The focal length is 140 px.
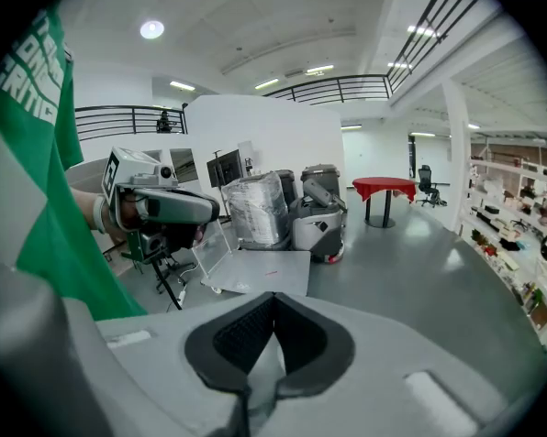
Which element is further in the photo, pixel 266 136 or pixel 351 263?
pixel 266 136

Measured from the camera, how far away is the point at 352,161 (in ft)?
14.996

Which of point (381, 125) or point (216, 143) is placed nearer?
point (216, 143)

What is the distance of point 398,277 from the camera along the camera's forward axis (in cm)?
103.7

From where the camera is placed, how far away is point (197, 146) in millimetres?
3492

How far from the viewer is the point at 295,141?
2608 mm

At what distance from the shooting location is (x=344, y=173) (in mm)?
2494

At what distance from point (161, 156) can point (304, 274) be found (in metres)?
4.212

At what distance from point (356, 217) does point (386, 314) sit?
6.855 feet

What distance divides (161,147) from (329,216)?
4.142m

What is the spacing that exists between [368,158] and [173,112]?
6.639 m

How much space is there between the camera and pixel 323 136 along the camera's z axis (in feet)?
7.859

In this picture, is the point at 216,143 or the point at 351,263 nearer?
the point at 351,263

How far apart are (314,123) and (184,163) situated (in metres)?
6.201

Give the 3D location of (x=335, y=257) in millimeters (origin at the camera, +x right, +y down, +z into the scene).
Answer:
(706, 447, 1473)

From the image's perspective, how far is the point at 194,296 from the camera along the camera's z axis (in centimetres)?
132.0

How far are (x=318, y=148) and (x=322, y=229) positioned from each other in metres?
1.907

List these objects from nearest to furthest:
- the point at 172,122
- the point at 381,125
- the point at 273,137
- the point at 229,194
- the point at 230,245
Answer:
1. the point at 229,194
2. the point at 230,245
3. the point at 273,137
4. the point at 172,122
5. the point at 381,125

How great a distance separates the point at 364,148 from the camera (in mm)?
4237

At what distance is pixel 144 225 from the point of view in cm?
16.1

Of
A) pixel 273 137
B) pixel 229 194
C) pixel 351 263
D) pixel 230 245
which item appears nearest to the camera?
pixel 351 263

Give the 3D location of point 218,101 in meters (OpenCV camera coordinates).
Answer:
(-1.366, -2.963, 2.802)

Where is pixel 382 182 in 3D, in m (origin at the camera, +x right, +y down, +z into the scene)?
(1.609, -0.547, 1.734)
